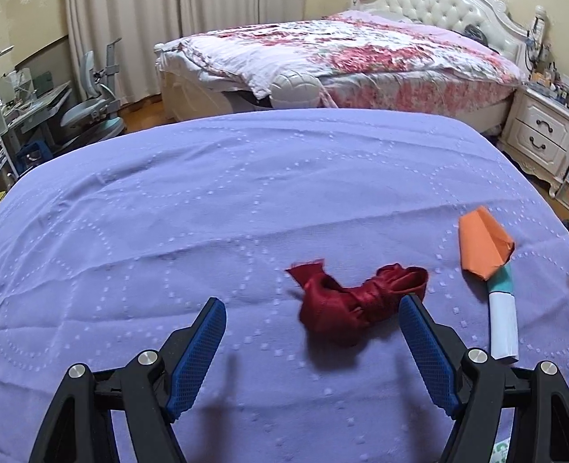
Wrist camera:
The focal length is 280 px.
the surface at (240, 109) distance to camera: 62.7 centimetres.
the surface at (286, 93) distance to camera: 42.9 centimetres.
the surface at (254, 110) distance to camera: 54.9 centimetres.
